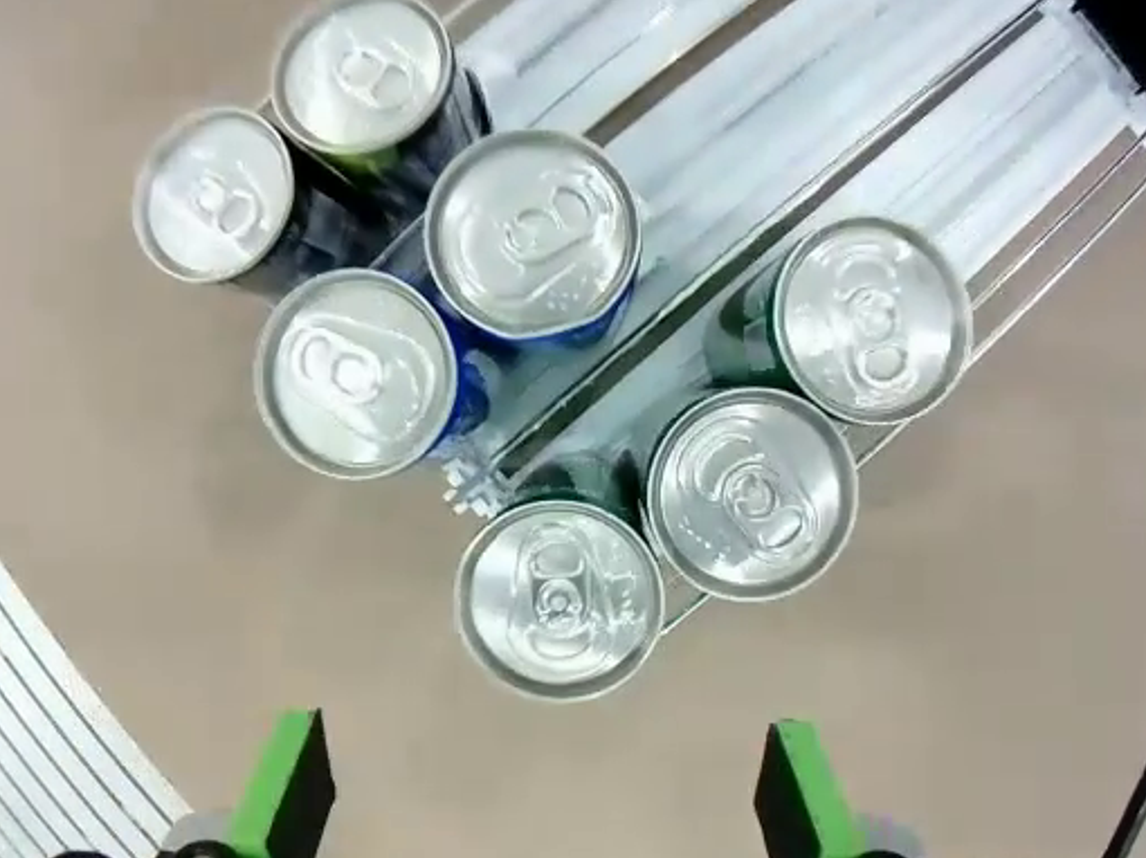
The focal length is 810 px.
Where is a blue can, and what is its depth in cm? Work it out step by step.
Position in the image: (529, 225)
Opposite edges: (423, 239), (641, 239)
Size in the image = 641 - 423 = 218 px
Real size ≈ 5.2 cm
Distance = focal length × real size / size in the image = 810 × 5.2 / 218 = 19.3 cm
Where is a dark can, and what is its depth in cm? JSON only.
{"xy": [225, 210], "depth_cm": 20.5}
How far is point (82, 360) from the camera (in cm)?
34.9
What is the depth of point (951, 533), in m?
0.322
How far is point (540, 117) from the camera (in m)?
0.306
